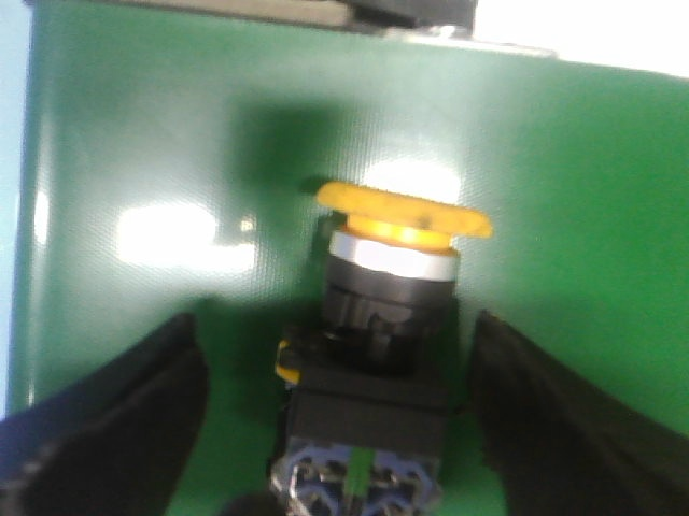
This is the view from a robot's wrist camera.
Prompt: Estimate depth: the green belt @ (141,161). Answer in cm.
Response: 13.4 cm

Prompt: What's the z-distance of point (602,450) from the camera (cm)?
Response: 7.3 cm

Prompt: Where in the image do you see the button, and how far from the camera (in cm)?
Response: (382,324), 10.5 cm

